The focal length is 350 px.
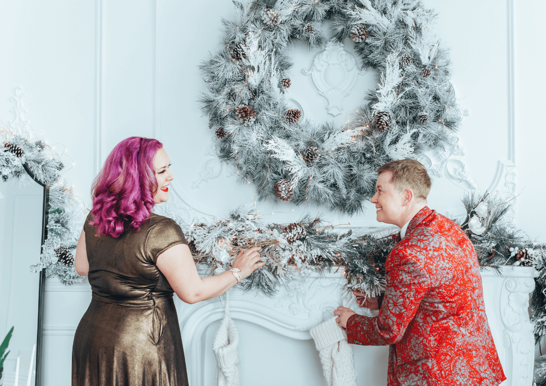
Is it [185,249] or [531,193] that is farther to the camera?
[531,193]

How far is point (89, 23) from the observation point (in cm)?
209

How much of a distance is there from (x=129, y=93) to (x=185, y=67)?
1.19 ft

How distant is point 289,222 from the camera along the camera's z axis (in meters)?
1.92

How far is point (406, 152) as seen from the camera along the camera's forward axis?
5.81ft

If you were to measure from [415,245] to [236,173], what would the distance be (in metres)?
1.08

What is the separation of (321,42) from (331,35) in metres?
0.07

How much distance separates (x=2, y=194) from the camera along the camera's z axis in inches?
76.9

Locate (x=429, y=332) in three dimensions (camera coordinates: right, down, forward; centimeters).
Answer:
(53, 47, 119)

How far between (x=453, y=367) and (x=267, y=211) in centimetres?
111

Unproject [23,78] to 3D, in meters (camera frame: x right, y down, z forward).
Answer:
(-1.49, -0.68, 2.11)

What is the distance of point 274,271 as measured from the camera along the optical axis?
1.61m

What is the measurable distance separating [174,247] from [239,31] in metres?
1.24

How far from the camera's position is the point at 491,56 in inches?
76.8

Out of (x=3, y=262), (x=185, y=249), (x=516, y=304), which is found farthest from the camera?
(x=3, y=262)

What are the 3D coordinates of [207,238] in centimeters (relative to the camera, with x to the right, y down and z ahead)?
(-29, 20, 157)

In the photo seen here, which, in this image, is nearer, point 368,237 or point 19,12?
point 368,237

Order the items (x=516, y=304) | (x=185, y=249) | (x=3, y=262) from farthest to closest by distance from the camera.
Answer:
(x=3, y=262)
(x=516, y=304)
(x=185, y=249)

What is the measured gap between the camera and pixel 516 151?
192cm

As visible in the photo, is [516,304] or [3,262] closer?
[516,304]

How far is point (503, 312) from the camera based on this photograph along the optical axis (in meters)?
1.65

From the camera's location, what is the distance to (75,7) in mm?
2094

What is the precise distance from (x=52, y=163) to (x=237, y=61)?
3.88 ft
